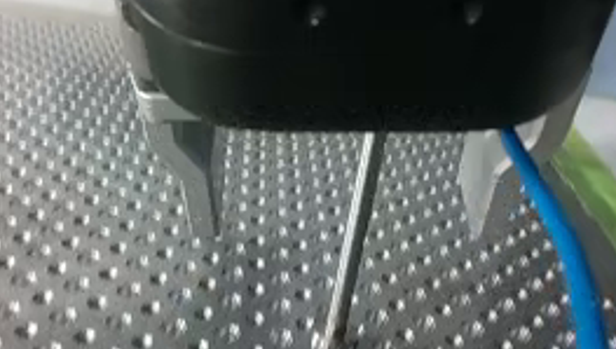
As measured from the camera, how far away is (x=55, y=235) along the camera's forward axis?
30.7 centimetres

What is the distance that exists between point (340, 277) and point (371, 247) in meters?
0.091

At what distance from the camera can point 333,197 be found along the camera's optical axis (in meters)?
0.384

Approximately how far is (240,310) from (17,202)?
125 millimetres

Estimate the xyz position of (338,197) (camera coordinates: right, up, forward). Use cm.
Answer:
(1.6, -1.3, 38.5)

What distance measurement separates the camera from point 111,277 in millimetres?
285

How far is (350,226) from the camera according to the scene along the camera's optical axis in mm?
245

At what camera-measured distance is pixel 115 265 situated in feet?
0.962

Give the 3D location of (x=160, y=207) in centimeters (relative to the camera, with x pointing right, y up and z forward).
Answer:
(-7.2, -1.6, 34.5)

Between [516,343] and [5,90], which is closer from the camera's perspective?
[516,343]

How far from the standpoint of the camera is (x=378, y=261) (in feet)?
1.082

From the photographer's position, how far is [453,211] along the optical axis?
392mm

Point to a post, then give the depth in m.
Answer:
(352,258), 0.249 m

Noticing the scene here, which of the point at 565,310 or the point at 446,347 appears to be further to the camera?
the point at 565,310

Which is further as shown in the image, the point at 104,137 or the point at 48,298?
the point at 104,137

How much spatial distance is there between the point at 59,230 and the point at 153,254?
44 mm

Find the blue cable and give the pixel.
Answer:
(572, 279)

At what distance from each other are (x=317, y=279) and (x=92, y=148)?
161 mm

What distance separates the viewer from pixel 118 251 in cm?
30.3
